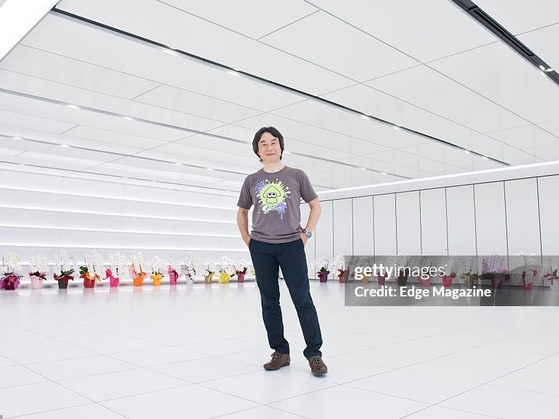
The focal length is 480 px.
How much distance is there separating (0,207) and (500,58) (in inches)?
496

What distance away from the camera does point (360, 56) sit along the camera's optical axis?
553 cm

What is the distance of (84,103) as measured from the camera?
24.3 feet

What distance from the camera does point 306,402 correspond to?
2515mm

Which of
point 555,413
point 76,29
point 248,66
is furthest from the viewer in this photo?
point 248,66

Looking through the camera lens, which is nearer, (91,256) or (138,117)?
(138,117)

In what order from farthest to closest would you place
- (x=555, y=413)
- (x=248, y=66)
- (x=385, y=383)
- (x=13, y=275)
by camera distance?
(x=13, y=275), (x=248, y=66), (x=385, y=383), (x=555, y=413)

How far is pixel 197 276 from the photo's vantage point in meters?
18.1

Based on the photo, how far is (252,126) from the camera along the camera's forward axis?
862cm

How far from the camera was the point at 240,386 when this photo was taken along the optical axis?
2838mm

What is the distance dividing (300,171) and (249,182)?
40cm

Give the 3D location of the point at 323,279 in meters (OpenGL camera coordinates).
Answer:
(1.61, -2.57, -17.48)

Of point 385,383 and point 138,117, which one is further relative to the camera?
point 138,117

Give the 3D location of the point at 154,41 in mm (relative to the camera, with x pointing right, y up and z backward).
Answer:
(-1376, 1843, -5227)

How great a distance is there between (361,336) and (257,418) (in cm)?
272

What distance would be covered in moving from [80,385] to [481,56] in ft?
17.2

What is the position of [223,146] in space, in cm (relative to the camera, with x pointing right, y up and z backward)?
(-120, 135, -1026)

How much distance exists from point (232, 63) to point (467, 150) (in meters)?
6.69

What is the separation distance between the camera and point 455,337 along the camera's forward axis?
4.75 meters

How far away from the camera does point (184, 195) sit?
17013 millimetres

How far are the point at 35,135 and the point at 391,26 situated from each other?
748 cm

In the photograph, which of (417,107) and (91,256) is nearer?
(417,107)

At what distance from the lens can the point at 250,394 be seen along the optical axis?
2670mm
